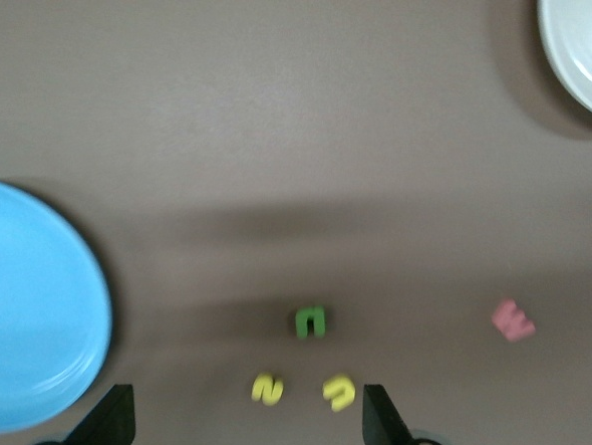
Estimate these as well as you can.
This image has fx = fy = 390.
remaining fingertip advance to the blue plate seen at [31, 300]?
5.5 inches
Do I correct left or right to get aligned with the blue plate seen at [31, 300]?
left
